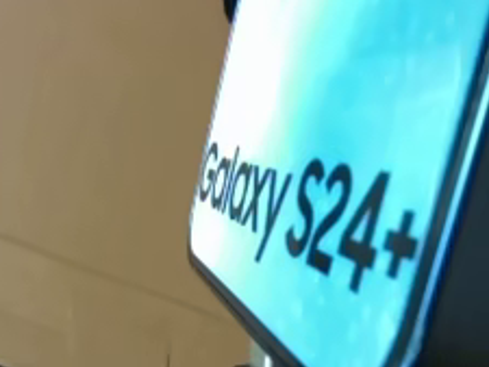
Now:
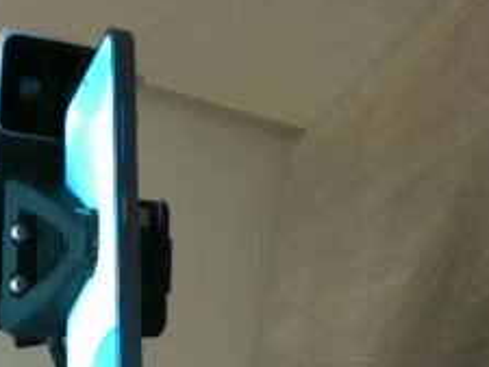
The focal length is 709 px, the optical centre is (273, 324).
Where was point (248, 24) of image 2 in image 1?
out of view
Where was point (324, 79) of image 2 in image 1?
out of view
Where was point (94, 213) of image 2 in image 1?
out of view
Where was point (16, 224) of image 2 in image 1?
out of view
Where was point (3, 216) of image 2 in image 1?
out of view
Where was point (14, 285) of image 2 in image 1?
out of view
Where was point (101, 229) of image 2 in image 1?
out of view
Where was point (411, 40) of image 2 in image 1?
out of view
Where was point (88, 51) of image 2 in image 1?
out of view
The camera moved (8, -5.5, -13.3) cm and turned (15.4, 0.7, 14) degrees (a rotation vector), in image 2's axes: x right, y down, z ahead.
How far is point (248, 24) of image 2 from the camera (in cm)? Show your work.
In image 1: out of view, so can't triangulate
Depth ≈ 75.7 cm
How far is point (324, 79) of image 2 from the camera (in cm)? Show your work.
In image 1: out of view, so can't triangulate
Depth ≈ 85.1 cm
